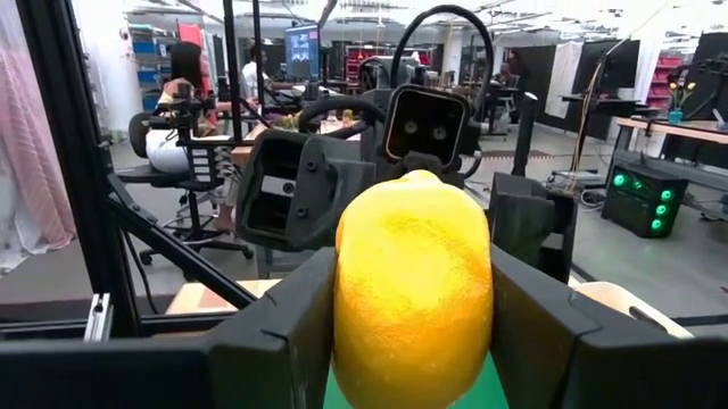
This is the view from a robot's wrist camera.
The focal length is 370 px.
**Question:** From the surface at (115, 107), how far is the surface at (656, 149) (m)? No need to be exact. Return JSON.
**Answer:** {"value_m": 6.2}

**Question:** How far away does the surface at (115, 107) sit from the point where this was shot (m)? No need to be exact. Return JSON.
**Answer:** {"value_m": 4.8}

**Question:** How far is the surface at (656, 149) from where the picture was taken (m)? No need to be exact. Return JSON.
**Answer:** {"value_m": 3.4}

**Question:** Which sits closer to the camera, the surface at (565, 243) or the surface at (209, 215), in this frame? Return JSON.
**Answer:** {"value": "surface at (565, 243)"}

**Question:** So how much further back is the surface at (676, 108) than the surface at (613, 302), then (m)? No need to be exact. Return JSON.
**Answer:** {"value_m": 2.0}

